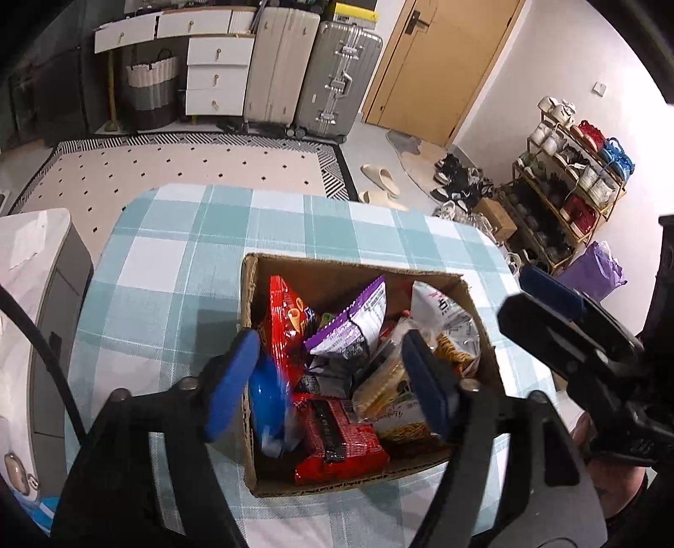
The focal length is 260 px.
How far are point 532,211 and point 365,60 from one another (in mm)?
1672

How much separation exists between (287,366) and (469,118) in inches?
139.51

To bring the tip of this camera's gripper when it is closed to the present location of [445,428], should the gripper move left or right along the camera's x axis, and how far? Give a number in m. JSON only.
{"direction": "right", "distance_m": 0.034}

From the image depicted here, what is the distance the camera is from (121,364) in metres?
0.200

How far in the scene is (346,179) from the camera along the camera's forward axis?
1.518m

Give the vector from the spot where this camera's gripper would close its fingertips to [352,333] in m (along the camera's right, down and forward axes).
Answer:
(0.017, 0.018, 0.068)

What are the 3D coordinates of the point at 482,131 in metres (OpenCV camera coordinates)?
(1.830, -1.633, 2.431)

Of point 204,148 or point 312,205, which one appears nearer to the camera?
point 312,205

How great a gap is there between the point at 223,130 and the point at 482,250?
169.9 centimetres

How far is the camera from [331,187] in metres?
1.409

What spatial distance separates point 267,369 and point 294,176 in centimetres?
135.1

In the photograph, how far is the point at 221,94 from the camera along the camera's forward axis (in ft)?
4.204

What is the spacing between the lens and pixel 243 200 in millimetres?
402

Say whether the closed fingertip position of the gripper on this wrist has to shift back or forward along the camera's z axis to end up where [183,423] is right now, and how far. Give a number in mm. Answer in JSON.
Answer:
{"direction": "back", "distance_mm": 78}

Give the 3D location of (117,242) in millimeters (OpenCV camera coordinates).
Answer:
(-310, -35, 280)

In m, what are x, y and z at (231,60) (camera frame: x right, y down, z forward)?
(-0.590, -1.221, 1.089)

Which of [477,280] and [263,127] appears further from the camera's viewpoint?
[263,127]

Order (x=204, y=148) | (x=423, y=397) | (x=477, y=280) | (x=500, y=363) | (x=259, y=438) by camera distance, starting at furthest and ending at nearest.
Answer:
(x=204, y=148), (x=477, y=280), (x=500, y=363), (x=259, y=438), (x=423, y=397)

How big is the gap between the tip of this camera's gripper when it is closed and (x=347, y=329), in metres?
0.069

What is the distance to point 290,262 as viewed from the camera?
0.689ft

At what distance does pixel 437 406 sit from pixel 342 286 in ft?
0.570

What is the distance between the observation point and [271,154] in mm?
1457

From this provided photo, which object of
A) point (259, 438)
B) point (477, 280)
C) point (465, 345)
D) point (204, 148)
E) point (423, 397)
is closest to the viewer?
point (423, 397)

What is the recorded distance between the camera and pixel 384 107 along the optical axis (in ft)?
7.799

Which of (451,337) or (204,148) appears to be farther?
(204,148)

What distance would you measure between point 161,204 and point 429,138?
3.184m

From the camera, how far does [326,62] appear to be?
123.7 cm
